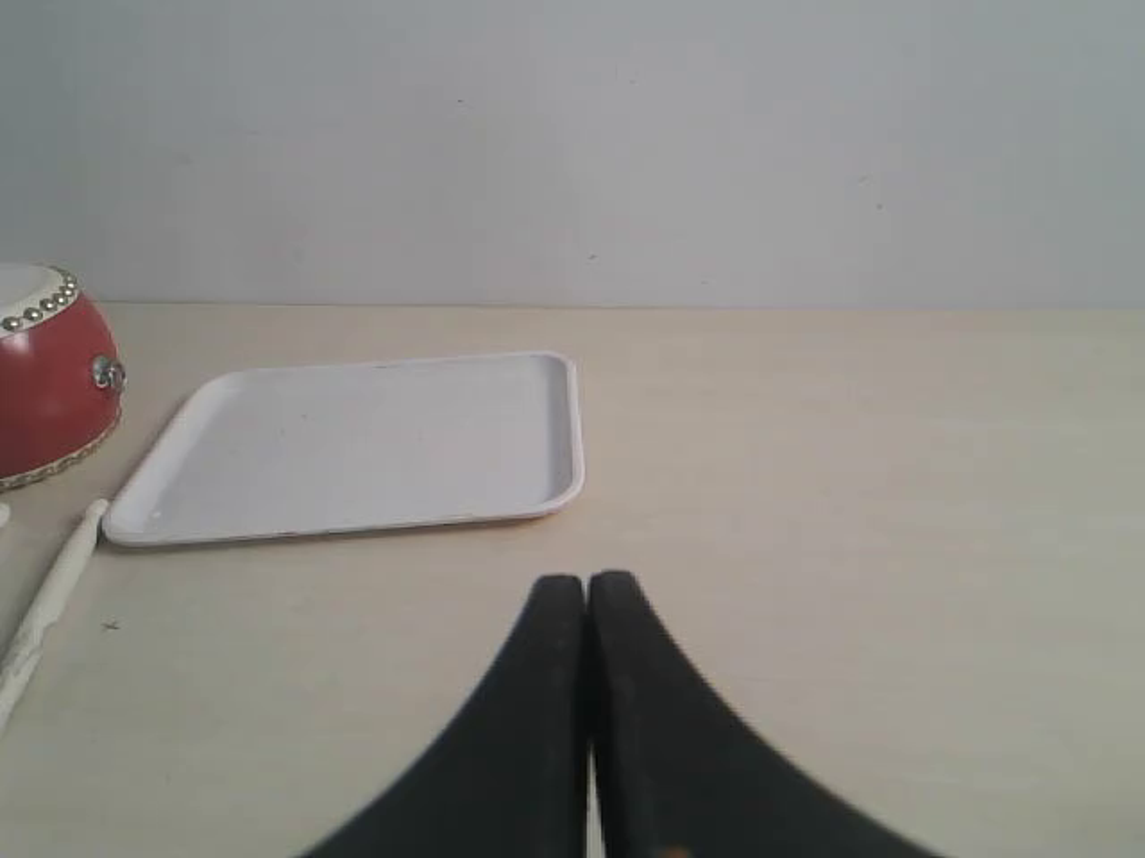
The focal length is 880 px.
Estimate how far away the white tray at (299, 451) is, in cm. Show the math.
Real size ≈ 26.3 cm
Opposite edges: (144, 462), (578, 430)
Size in pixels = √((578 - 144)² + (462 - 430)²) = 435 px
Distance = focal length · real size / size in pixels = 880 · 26.3 / 435 = 53.2 cm
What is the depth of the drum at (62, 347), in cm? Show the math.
Real size ≈ 12.1 cm
Opposite edges: (62, 272), (62, 469)
Size in pixels = 469 - 272 = 197 px
Distance = focal length · real size / size in pixels = 880 · 12.1 / 197 = 54.1 cm
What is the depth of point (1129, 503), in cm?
46.1
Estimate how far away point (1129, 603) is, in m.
0.398
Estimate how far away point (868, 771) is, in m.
0.330
